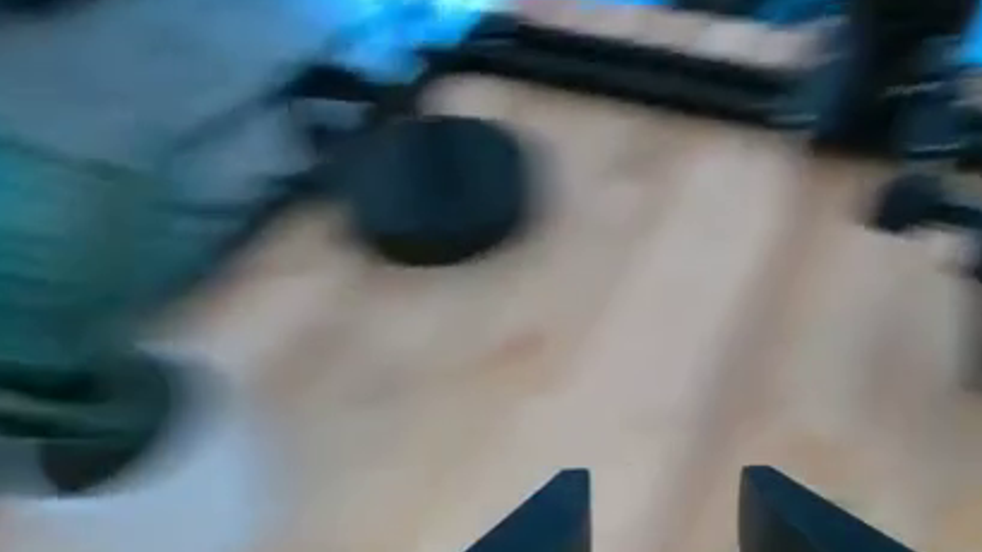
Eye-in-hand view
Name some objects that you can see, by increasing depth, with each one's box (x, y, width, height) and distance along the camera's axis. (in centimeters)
black round object: [874, 173, 72, 60], 41.9 cm
black round object: [346, 118, 185, 148], 54.0 cm

